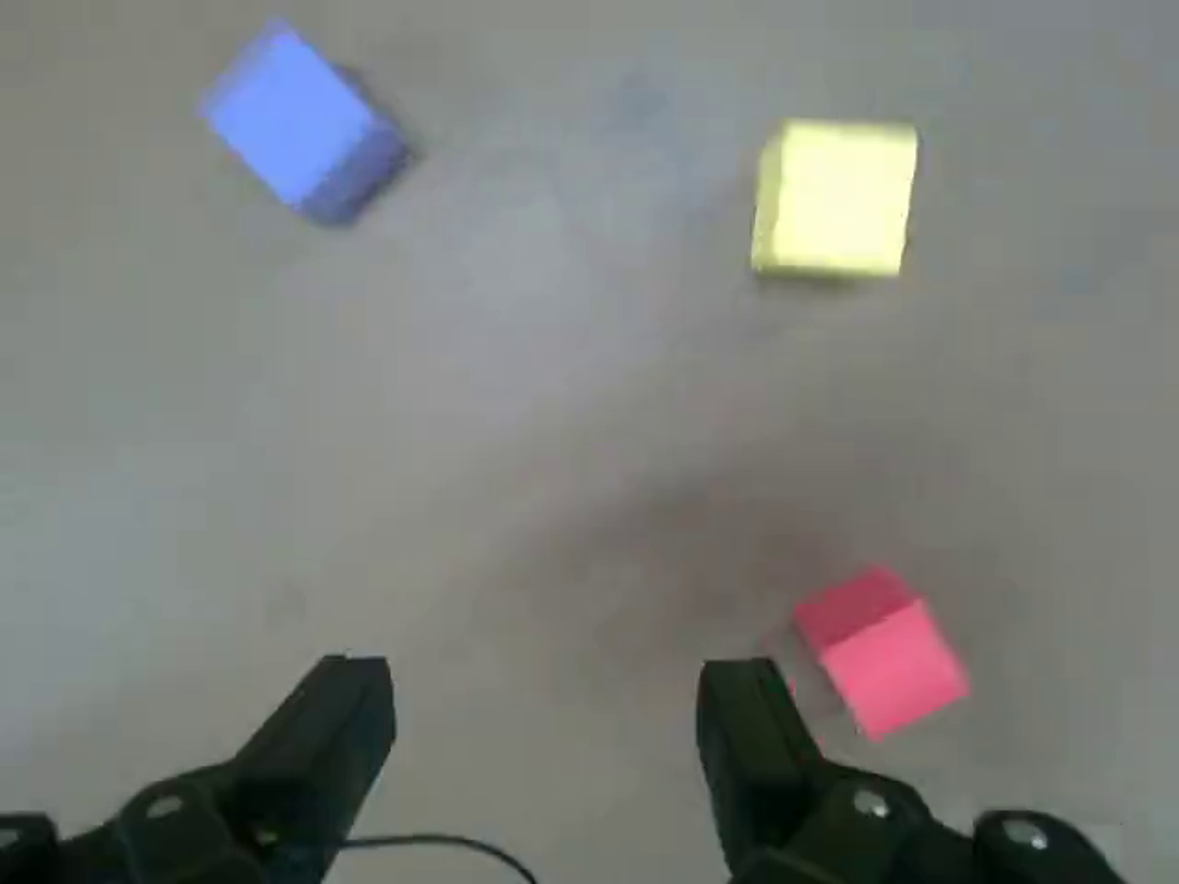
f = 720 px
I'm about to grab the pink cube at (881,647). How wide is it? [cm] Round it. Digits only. 6
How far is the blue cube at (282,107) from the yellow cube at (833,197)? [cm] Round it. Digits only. 26
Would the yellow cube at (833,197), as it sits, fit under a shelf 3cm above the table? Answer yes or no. No.
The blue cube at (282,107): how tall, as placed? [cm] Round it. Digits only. 6
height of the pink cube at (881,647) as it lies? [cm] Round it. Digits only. 6
